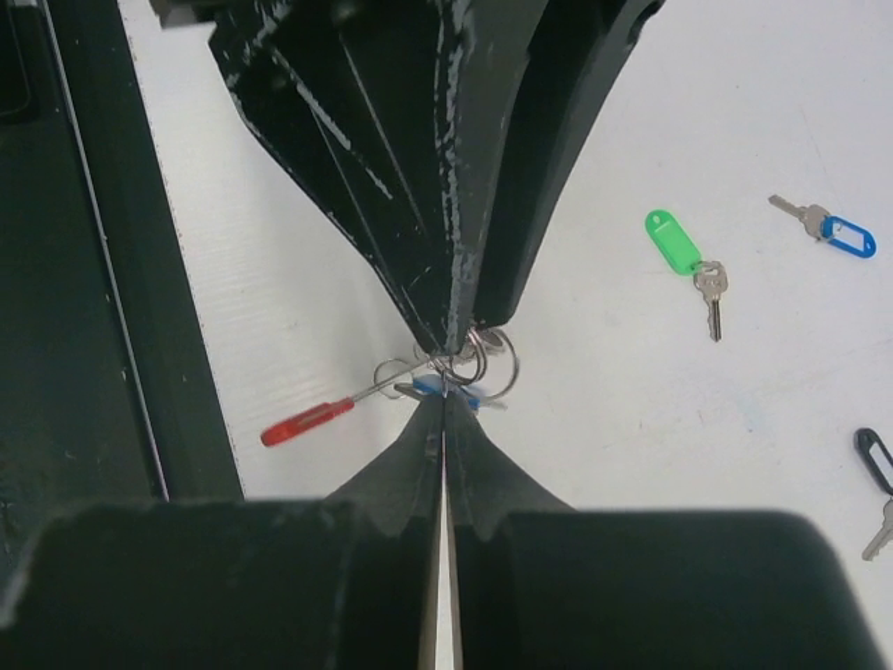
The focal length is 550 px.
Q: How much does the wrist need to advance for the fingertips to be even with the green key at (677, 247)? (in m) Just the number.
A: 0.189
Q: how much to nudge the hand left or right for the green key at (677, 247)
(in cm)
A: 14.9 to the right
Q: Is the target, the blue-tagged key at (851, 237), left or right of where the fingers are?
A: right
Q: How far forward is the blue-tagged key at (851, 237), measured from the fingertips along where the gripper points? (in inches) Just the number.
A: 8.9
